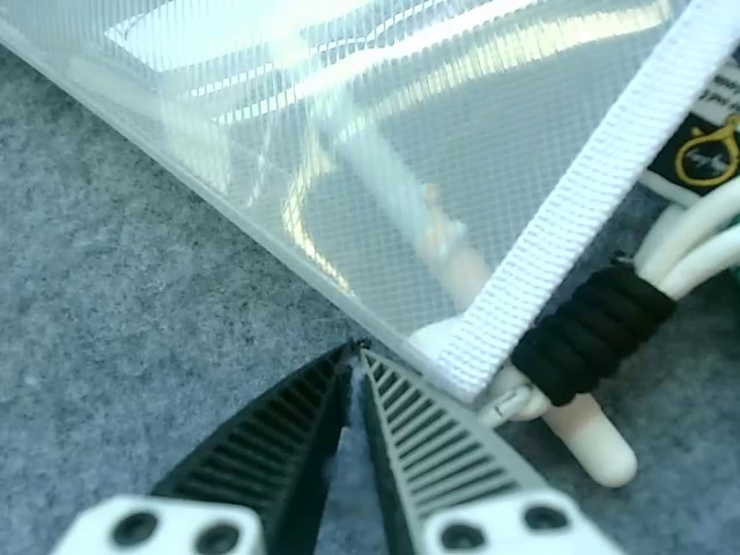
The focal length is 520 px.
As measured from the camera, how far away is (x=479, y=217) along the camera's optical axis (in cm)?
12.7

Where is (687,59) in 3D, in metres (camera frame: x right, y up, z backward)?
(0.057, 0.039, -0.094)

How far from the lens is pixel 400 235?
0.437 ft

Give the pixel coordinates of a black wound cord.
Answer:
(590,335)

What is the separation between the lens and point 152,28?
150mm

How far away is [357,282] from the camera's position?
135 mm

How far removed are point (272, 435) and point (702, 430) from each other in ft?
0.32

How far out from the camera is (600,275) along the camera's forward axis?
11.1cm

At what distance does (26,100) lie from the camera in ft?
0.56

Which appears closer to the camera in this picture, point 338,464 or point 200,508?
point 200,508

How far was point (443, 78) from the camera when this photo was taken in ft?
0.44

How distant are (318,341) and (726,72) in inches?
4.38

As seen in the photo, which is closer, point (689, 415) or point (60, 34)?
point (689, 415)

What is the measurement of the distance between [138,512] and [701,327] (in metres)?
0.12

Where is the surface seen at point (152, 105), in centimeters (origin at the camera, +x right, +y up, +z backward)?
(-6.2, 4.9, -14.9)

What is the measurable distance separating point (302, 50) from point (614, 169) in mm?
87

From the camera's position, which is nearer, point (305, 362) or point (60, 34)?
point (305, 362)

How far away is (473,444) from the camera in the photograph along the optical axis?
9.2cm
